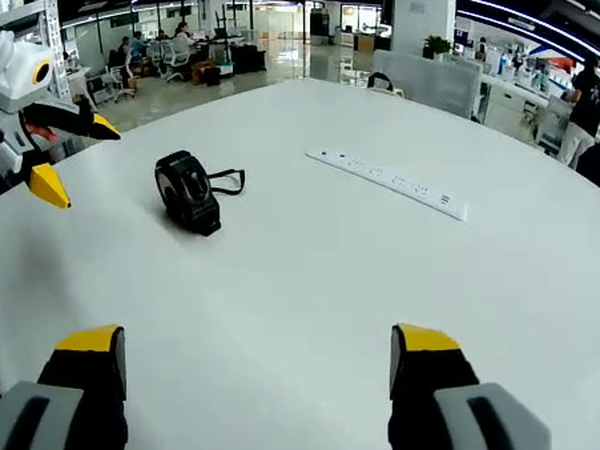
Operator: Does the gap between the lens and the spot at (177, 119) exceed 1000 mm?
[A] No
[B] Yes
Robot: A
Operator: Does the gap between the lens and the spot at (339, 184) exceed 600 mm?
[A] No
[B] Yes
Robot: A
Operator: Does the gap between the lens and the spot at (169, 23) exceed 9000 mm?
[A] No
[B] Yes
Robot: A
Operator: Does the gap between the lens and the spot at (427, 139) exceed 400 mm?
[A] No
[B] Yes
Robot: B
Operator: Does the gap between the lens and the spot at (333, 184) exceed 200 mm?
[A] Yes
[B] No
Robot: A
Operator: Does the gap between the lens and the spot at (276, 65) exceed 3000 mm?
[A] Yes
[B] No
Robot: A
